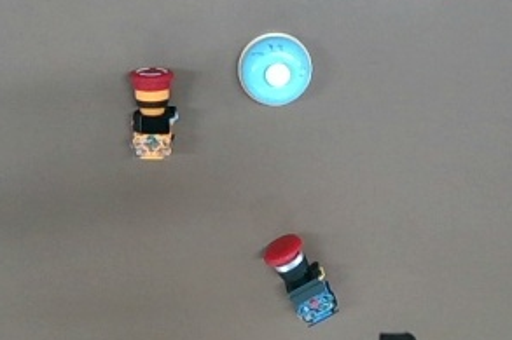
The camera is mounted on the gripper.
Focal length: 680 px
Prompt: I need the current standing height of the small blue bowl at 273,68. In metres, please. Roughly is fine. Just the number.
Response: 0.04

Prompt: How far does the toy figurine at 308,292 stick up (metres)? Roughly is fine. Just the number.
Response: 0.03

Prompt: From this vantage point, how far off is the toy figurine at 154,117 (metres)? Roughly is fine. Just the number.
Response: 0.59

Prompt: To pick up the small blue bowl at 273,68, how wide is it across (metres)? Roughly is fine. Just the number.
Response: 0.06

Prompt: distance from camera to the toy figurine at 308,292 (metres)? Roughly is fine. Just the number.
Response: 0.61

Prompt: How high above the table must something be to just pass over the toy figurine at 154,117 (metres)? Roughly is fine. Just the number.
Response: 0.03

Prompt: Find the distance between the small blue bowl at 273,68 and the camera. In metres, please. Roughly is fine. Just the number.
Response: 0.57

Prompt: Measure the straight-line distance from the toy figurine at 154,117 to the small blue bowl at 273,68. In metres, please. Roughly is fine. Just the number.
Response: 0.11

